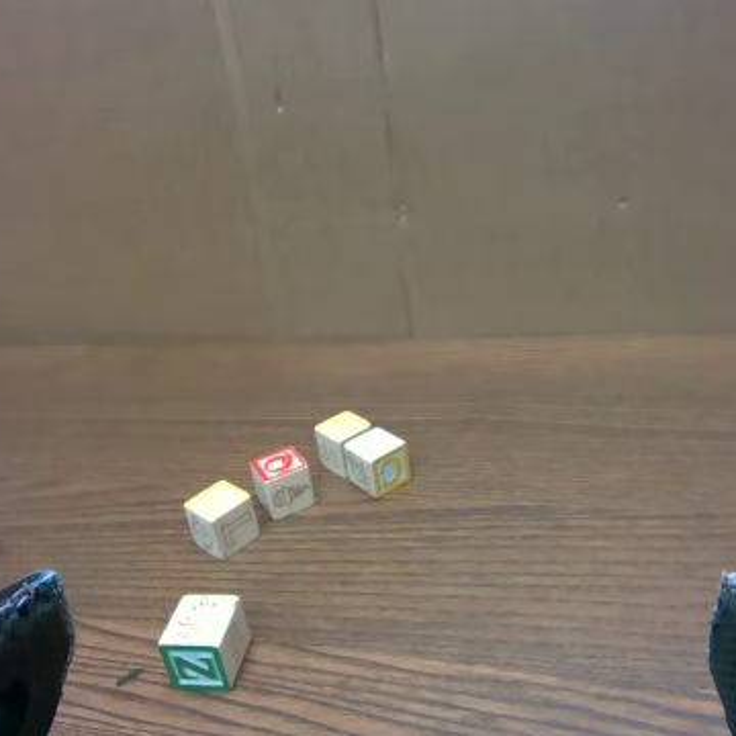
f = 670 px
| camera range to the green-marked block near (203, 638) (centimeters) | 30.0 |
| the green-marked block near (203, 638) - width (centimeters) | 4.2 |
